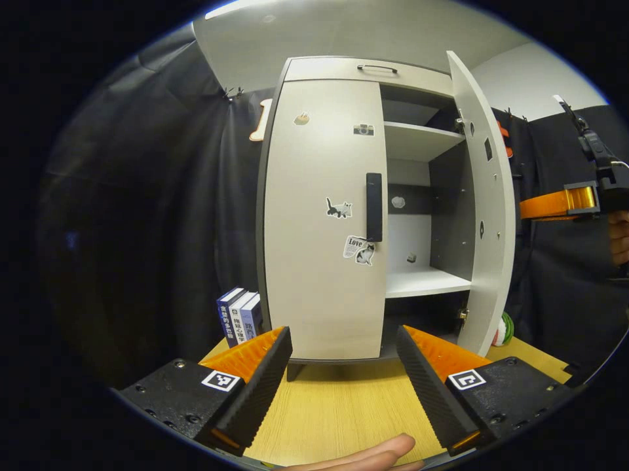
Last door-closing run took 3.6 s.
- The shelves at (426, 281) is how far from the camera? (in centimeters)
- About 46.4 centimetres from the camera.
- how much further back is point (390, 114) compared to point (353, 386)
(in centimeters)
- 11.7 centimetres, approximately.
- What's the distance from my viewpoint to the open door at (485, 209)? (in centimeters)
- 34.1 centimetres from the camera.
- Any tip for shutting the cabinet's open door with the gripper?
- Push the outer edge gently, away from the hinges.
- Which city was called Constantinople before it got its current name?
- Istanbul was formerly called Constantinople.
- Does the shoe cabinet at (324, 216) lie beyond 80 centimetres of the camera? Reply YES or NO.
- NO
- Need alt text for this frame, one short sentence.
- A gripper with orange-tipped fingers faces a pale cabinet with its right door open.
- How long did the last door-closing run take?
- 3.6 s
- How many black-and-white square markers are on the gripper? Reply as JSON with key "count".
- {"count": 2}
